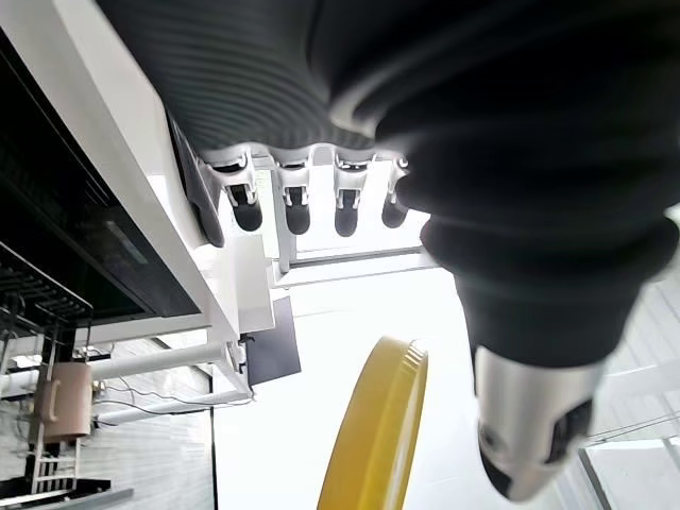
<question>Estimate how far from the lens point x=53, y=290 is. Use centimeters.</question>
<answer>50.6</answer>
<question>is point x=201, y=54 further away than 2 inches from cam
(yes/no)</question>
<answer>Yes.</answer>
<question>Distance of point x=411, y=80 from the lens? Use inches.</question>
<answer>2.1</answer>
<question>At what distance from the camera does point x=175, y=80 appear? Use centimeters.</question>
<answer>7.5</answer>
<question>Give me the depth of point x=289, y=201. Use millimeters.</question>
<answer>196</answer>
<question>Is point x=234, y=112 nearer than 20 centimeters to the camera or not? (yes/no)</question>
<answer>Yes.</answer>
